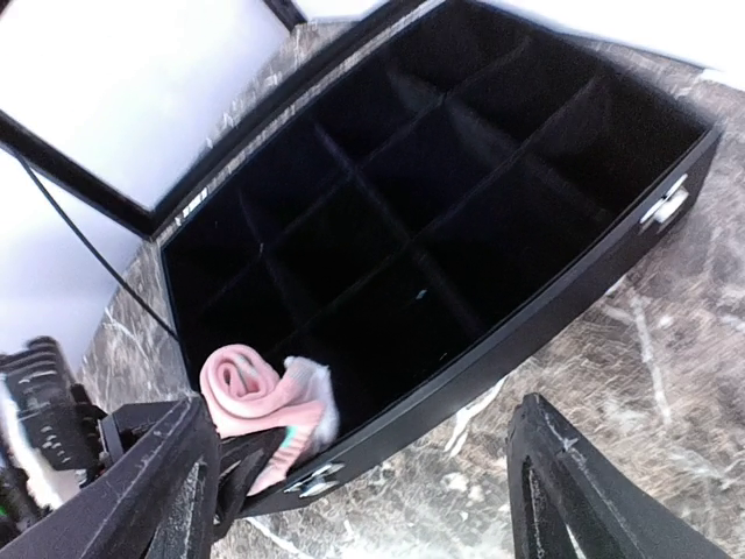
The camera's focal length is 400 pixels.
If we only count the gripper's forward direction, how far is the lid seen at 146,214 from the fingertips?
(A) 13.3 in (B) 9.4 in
B
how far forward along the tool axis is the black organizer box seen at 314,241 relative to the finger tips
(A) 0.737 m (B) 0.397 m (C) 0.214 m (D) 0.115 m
C
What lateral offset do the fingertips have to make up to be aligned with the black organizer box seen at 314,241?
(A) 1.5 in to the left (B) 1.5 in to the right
A
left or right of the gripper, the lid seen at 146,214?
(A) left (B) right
A
